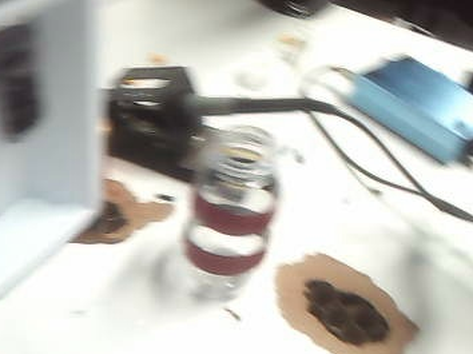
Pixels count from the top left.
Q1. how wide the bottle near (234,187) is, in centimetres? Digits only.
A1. 5.4

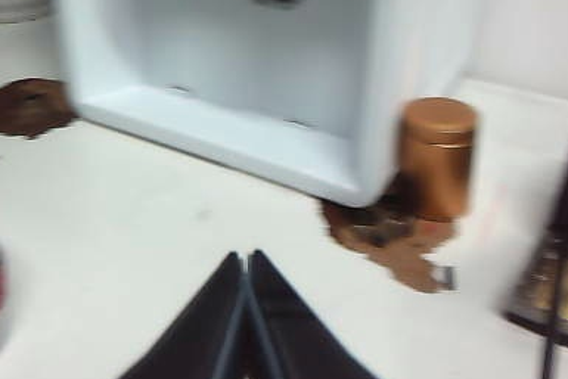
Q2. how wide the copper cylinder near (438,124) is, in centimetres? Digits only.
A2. 4.3

